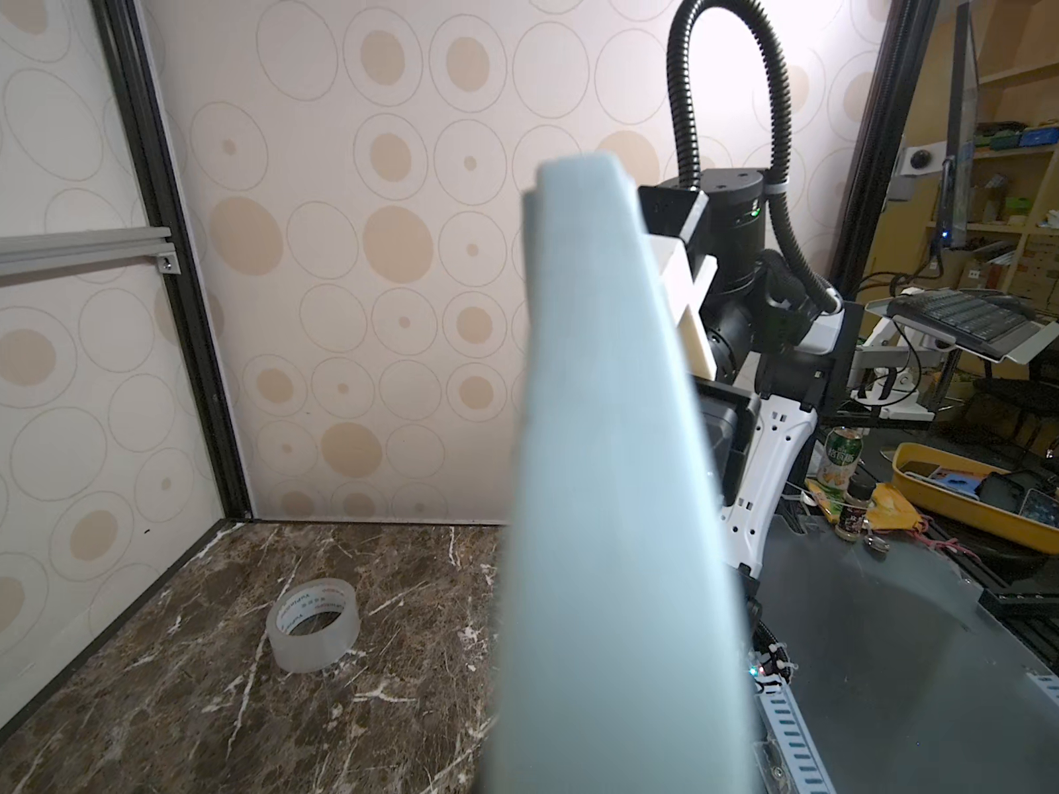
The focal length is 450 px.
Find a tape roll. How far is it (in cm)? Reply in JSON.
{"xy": [308, 652], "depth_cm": 51.7}
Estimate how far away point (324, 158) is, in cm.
63.1
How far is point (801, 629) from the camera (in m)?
0.62
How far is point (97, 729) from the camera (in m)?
0.46
